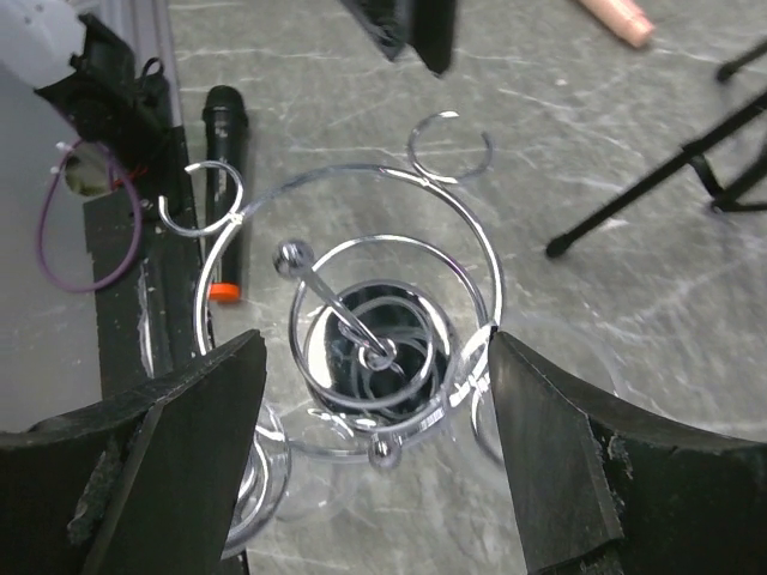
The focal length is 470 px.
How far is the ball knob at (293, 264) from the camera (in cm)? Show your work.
Real size ≈ 1.3 cm
Edges: (293, 240), (293, 278)
Apparent size = 278 − 240 = 38 px
Depth = focal length × real size ÷ apparent size = 470 × 1.3 ÷ 38 = 16.1 cm
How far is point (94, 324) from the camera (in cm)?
49.2
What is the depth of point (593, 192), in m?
0.479
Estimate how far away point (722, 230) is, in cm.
45.2
